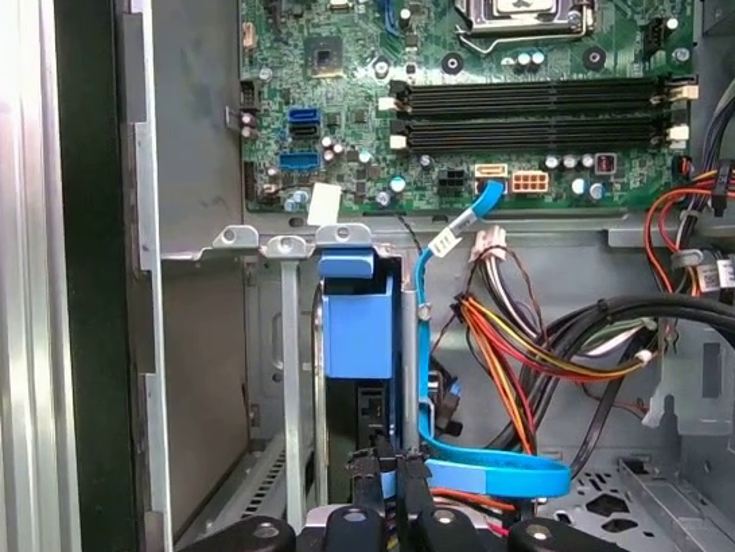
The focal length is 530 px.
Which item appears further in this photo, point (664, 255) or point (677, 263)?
point (664, 255)

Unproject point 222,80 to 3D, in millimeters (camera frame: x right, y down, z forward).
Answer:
(-79, -107, 286)

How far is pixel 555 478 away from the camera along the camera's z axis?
0.560 feet

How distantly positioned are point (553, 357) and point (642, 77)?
162 mm

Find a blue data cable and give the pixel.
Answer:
[454, 234]

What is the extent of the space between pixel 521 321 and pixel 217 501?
17.6 centimetres

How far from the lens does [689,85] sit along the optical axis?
0.269 meters

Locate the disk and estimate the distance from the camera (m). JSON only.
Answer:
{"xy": [361, 327], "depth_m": 0.167}

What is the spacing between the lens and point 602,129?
28.8cm

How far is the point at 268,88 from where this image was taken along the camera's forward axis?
0.307 meters

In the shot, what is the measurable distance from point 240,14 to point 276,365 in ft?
0.697

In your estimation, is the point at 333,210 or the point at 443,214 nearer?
the point at 333,210

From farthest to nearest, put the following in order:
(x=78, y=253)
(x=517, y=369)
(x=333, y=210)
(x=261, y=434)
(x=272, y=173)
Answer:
(x=261, y=434) > (x=272, y=173) > (x=517, y=369) > (x=333, y=210) > (x=78, y=253)

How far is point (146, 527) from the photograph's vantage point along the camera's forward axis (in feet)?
0.544

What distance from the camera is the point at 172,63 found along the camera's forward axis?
9.02 inches

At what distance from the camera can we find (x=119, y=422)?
0.521ft

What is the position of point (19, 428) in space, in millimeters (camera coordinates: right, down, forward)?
(-237, 104, 353)

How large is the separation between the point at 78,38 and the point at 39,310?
0.833ft

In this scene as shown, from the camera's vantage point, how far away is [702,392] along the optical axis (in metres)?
0.256
